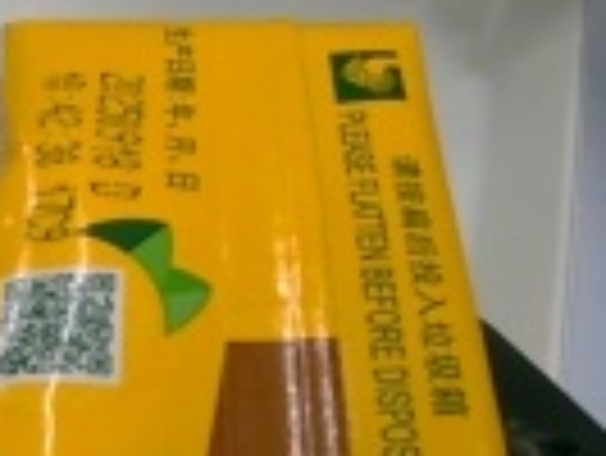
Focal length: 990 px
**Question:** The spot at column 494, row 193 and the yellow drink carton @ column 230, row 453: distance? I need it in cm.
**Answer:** ~22.3 cm.

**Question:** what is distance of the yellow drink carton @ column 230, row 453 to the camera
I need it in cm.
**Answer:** ~7.4 cm.

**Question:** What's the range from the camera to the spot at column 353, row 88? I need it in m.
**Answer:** ~0.098 m.

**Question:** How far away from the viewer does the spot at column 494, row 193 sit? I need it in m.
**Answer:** ~0.289 m.

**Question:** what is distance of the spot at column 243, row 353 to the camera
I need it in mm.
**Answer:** ~79 mm.

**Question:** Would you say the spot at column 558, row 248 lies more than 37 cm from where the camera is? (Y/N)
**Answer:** N.

